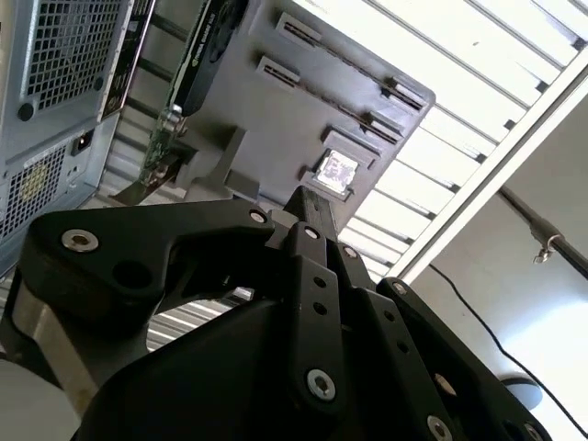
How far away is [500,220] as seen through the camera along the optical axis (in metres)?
1.352

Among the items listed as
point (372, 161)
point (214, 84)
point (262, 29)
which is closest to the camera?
point (262, 29)

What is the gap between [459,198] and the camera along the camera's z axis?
0.395 m

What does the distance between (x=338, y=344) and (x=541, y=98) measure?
375 mm

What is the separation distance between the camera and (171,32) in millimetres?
316

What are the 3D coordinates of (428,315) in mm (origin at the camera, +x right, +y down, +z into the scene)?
(40, 28, 106)

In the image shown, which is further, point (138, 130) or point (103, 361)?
point (138, 130)

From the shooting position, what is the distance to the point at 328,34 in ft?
1.008

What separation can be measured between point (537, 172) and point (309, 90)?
112.7 centimetres

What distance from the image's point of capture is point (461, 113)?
0.347 meters

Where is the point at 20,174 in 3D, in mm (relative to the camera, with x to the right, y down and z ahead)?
(-192, -32, 253)

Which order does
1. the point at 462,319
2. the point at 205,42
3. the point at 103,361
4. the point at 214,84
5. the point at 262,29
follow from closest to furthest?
the point at 103,361
the point at 205,42
the point at 262,29
the point at 214,84
the point at 462,319

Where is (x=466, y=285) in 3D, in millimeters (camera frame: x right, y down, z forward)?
(729, 276, 1520)

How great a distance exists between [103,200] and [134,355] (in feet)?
1.271

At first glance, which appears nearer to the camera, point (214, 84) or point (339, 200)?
point (214, 84)

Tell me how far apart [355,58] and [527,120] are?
183 millimetres

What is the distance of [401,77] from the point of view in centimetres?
32.4

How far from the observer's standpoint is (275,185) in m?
0.382

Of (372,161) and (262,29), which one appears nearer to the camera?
(262,29)

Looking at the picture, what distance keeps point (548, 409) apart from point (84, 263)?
8.528 feet

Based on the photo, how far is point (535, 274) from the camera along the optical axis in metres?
1.491

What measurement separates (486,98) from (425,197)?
0.113m

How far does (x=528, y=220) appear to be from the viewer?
0.568m
